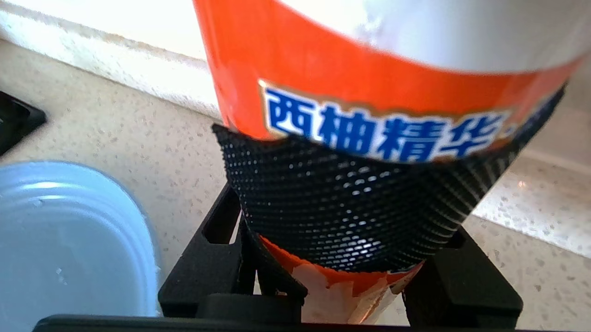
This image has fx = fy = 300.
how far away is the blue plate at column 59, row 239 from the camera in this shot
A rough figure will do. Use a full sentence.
The z-distance from the camera to the blue plate at column 59, row 239 is 174 mm.

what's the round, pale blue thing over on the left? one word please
lid

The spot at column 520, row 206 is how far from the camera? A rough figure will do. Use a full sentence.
The spot at column 520, row 206 sits 153 mm from the camera.

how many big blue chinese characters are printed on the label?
there are four big blue characters on it.

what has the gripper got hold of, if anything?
it's gripping an orange and white packaged item with blue chinese writing on it.

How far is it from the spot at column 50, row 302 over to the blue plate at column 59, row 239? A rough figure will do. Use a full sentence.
As the crow flies, the spot at column 50, row 302 to the blue plate at column 59, row 239 is 35 mm.

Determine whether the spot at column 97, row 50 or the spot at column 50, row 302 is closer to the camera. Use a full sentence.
Of the spot at column 97, row 50 and the spot at column 50, row 302, the shallower in depth is the spot at column 50, row 302.

